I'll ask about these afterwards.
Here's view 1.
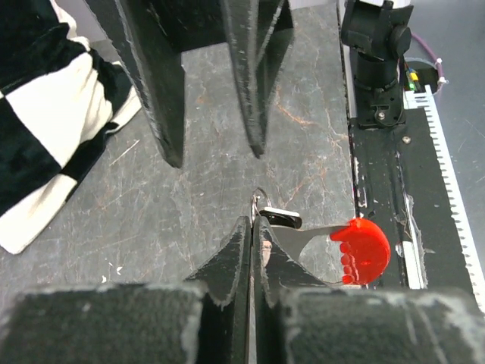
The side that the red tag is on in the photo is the right.
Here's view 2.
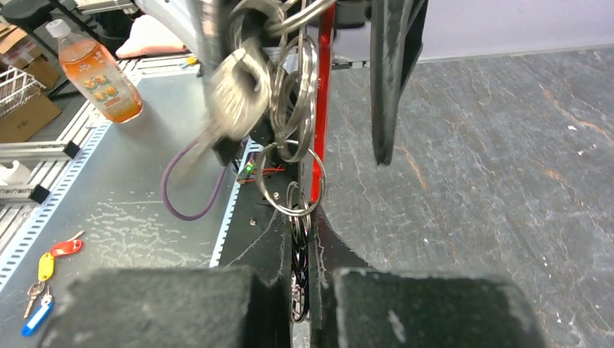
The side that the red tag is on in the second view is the left.
